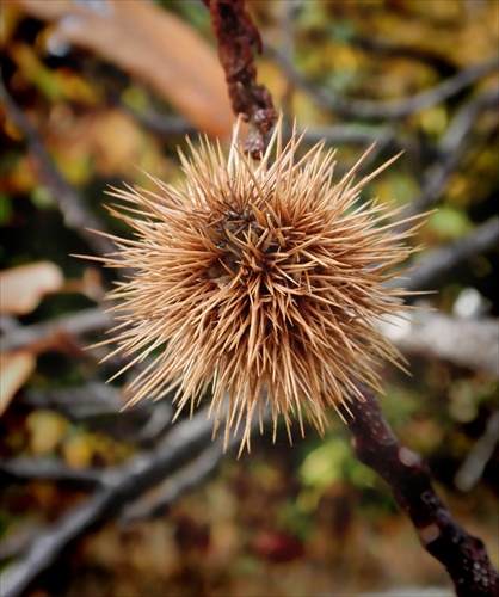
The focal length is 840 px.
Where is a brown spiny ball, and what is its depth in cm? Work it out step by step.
Position in the image: (256, 285)
Opposite edges: (112, 309), (413, 250)
Apparent size = sqrt((413 - 112)**2 + (309 - 250)**2) = 307 px
Actual size ~ 4.4 cm
Depth = focal length * actual size / apparent size = 840 * 4.4 / 307 = 12.0 cm
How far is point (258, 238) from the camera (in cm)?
11.8
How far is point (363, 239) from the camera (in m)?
0.122
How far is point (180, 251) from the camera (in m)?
0.119
